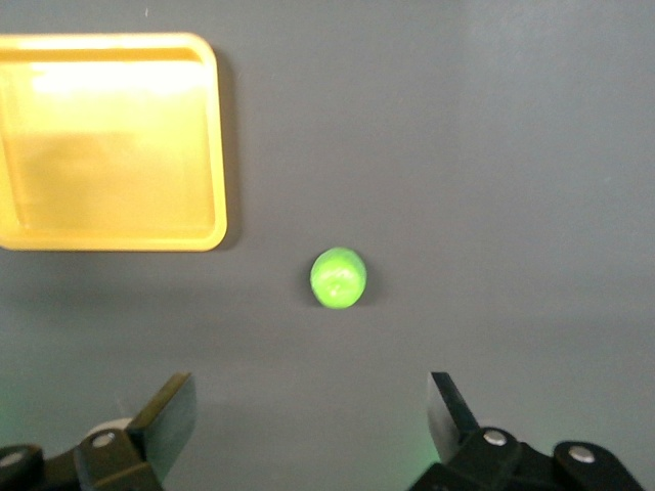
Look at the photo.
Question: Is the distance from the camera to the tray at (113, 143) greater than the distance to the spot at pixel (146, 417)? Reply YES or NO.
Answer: YES

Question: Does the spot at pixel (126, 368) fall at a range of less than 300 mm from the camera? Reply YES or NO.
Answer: NO

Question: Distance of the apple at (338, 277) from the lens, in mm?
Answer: ~495 mm

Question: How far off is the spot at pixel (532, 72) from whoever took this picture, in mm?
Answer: ~489 mm

